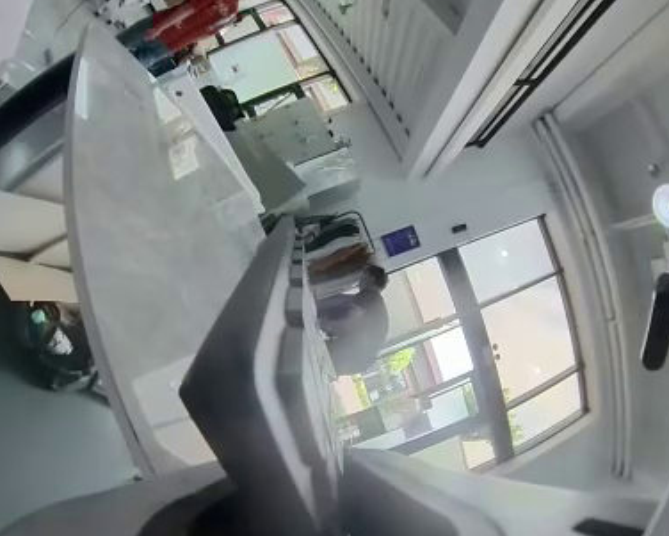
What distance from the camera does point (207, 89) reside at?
2028mm

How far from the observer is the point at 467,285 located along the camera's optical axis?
3605 millimetres

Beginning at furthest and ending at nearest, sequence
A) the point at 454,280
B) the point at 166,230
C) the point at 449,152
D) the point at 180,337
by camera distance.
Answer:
1. the point at 454,280
2. the point at 449,152
3. the point at 166,230
4. the point at 180,337

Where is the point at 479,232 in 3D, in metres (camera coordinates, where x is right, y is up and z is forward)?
(1.954, 0.526, 3.501)

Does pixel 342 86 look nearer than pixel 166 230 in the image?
No

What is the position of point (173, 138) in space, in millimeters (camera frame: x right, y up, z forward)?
(-214, 187, 326)

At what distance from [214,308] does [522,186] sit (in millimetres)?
4671

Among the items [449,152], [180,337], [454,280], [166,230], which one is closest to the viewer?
[180,337]

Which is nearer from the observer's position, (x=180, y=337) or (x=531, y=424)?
(x=180, y=337)

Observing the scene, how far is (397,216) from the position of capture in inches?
135.55

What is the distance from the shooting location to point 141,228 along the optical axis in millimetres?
175

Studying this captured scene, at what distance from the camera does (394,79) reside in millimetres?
3265

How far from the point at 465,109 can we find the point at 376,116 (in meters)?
1.670

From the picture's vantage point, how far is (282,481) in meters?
0.050

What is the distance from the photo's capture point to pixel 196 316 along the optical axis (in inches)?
8.04

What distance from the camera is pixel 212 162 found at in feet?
1.646

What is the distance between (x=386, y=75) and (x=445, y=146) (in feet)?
4.635

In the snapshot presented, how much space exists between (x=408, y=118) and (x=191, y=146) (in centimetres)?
369.9

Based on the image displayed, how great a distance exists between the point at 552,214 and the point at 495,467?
396.2 cm

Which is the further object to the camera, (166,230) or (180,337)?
(166,230)

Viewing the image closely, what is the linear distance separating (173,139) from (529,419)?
16.699 ft

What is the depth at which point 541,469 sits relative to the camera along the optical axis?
2934mm

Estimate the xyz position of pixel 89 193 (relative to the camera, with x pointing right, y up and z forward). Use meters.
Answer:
(-0.146, 0.053, 0.129)
